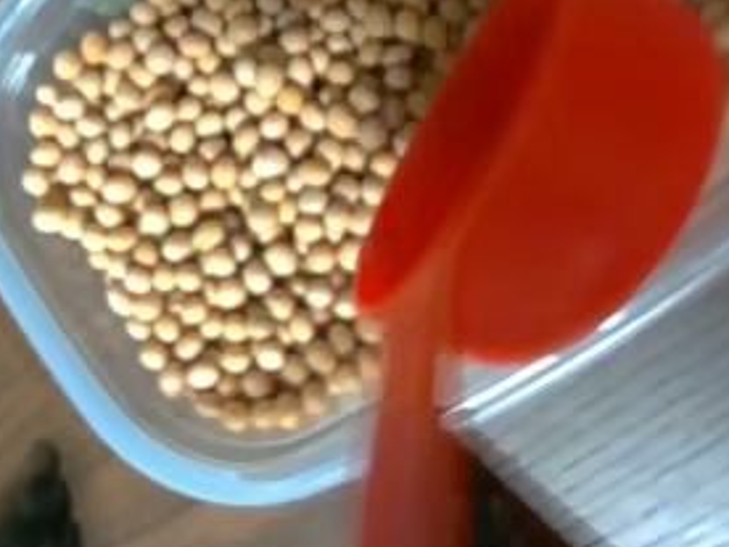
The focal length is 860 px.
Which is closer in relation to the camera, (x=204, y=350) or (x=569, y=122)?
(x=569, y=122)

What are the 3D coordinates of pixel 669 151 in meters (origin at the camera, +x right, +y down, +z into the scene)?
(0.042, -0.017, 0.128)

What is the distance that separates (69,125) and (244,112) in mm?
38

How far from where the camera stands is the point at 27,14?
160 mm

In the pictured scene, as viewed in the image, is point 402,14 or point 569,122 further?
point 402,14

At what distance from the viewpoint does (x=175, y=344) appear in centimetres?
18.0

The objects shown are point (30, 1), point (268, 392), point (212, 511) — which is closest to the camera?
point (30, 1)

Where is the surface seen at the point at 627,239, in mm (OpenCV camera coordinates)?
(36, -5, 128)

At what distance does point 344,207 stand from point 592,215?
0.195 feet

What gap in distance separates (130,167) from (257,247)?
0.032 meters

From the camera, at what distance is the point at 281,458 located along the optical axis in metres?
0.169

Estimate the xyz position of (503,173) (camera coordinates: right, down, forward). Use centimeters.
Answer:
(1.9, -1.4, 12.4)

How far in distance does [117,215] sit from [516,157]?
9.2 centimetres

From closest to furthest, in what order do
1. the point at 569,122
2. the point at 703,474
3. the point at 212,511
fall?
the point at 569,122, the point at 703,474, the point at 212,511

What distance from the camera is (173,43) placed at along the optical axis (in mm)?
173

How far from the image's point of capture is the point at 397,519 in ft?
0.269

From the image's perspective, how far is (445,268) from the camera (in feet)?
0.412

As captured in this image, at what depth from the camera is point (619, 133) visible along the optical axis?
0.126 metres

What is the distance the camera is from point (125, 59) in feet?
0.570

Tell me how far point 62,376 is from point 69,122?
0.177 ft

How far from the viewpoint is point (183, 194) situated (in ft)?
0.586
